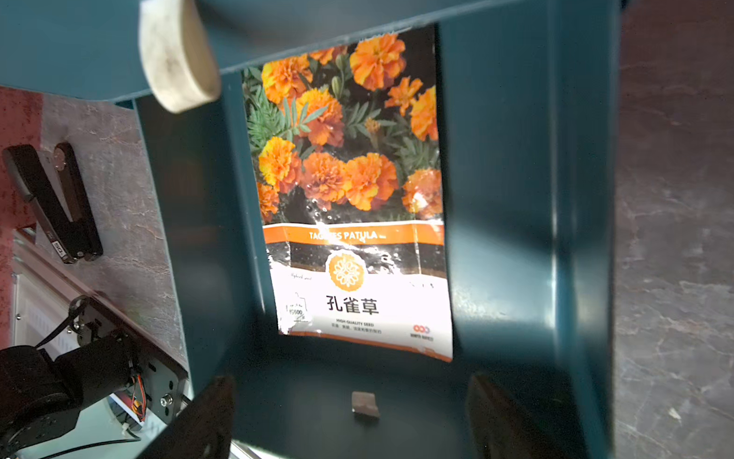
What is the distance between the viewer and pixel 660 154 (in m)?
0.19

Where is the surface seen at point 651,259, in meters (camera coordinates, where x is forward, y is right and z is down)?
(0.197, 0.166, 0.016)

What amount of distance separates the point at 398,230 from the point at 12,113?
2.106 ft

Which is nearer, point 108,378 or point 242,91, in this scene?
point 242,91

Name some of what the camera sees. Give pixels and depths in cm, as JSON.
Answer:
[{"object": "marigold seed bag", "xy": [350, 194], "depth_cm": 17.1}, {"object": "open drawer", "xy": [510, 184], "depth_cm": 14.6}]

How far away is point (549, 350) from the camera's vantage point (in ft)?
0.52

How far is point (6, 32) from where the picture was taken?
0.07 metres

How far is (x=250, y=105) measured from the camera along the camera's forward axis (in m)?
0.18

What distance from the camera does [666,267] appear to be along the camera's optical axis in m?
0.20

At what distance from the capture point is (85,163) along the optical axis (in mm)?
394

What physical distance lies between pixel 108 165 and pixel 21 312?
0.36 metres

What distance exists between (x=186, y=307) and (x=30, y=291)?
568 mm

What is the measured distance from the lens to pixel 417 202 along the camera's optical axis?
0.16m

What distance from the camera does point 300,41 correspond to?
8.8 cm

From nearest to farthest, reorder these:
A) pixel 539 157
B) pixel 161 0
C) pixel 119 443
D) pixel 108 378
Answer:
pixel 161 0 → pixel 539 157 → pixel 108 378 → pixel 119 443

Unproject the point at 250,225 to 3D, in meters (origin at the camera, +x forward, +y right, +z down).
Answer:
(0.202, -0.077, -0.003)

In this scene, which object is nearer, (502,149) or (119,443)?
(502,149)

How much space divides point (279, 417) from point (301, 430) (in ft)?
0.05
